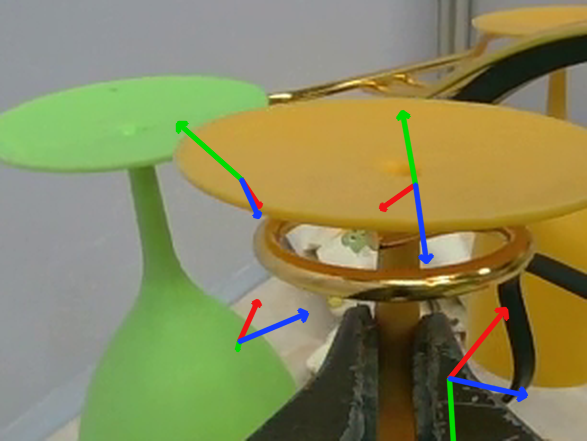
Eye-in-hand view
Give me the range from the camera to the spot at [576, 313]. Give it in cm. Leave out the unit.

33.6

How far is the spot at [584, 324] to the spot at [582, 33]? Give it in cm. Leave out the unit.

18.6

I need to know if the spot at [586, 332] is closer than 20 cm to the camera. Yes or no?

no

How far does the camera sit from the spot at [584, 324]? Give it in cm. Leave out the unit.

33.9

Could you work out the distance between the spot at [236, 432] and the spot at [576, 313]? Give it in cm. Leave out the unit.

18.5

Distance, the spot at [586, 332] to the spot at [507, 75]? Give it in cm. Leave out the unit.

16.9

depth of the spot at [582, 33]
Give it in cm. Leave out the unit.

19.4

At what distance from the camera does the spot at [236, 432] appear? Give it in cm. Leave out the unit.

22.9

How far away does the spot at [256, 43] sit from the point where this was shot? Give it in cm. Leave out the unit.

59.6

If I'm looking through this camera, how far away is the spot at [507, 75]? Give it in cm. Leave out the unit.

22.4

